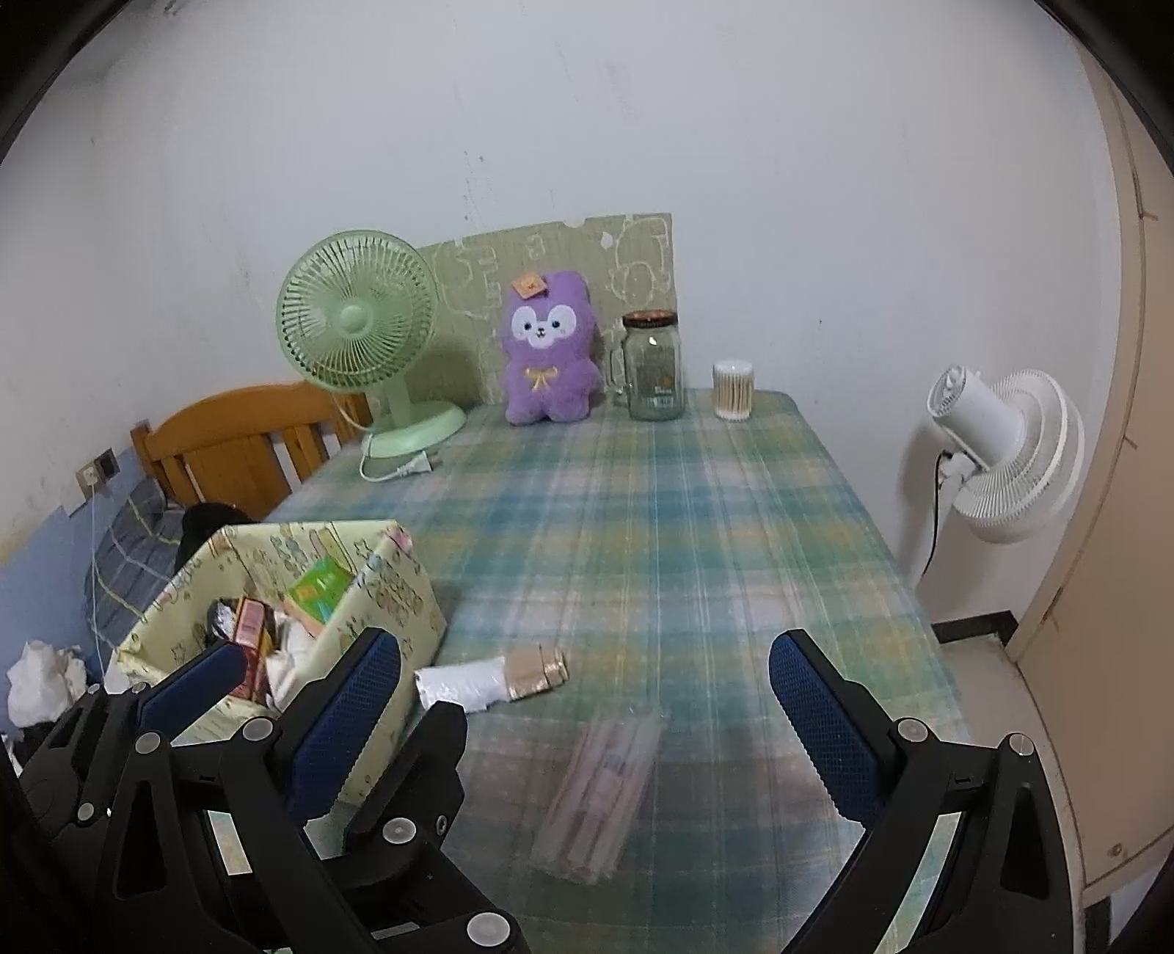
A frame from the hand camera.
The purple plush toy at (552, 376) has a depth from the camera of 588 millimetres.
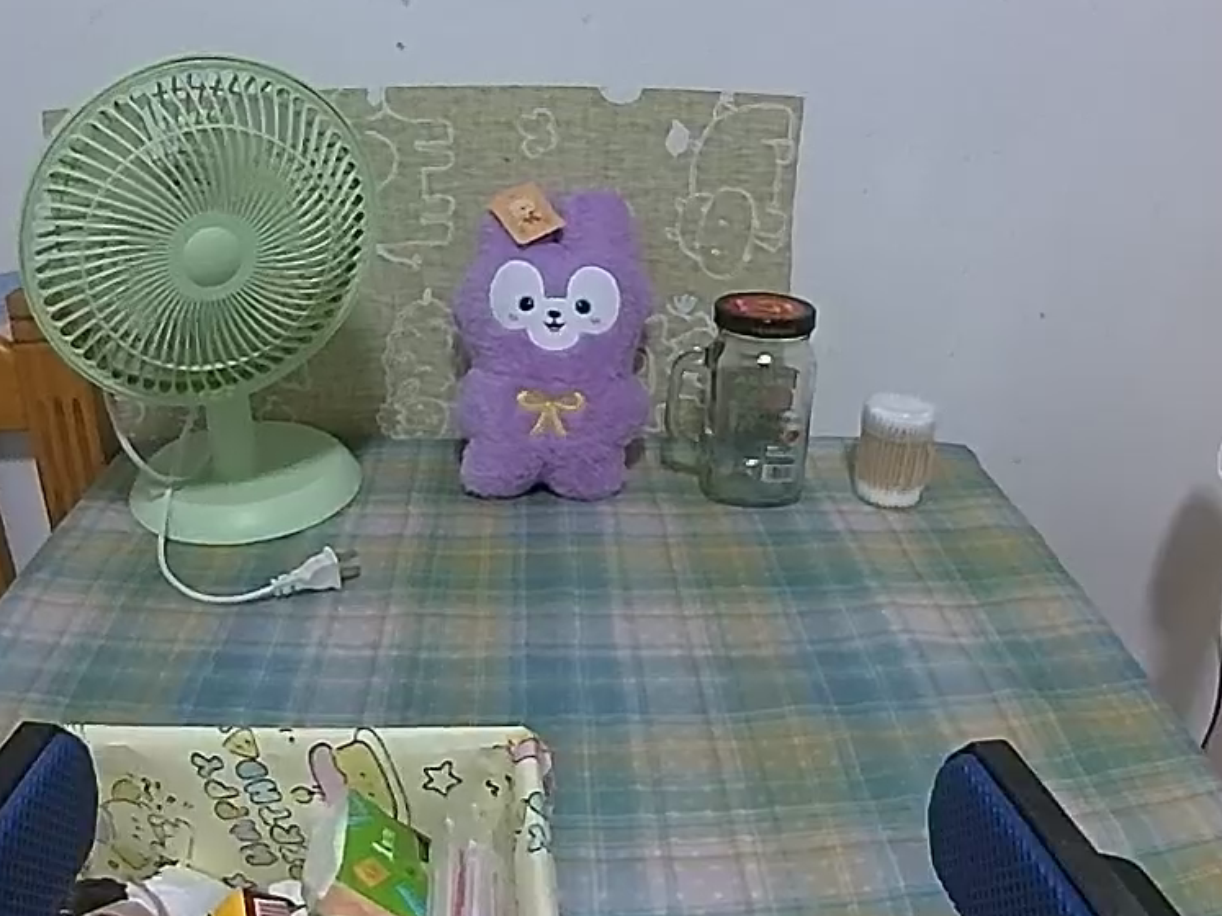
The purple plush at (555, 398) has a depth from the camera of 693 millimetres.
